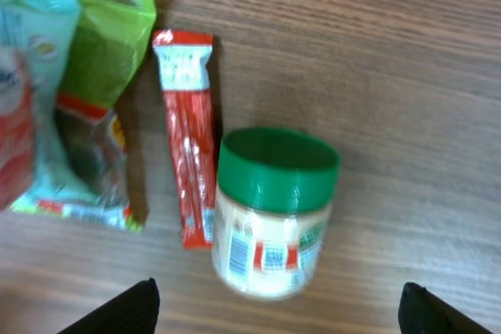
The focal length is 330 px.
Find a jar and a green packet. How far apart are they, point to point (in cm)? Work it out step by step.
Jar: at (277, 172), depth ≈ 15.1 cm
Green packet: at (112, 38), depth ≈ 17.8 cm
Gap in the image plane ≈ 11.8 cm
Depth gap = 17.8 − 15.1 = 2.7 cm
Distance = √(gap in the image plane² + depth gap²) = √(11.8² + 2.7²) = 12.1 cm
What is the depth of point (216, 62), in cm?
19.3
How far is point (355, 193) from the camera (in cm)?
22.6
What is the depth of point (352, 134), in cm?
20.7
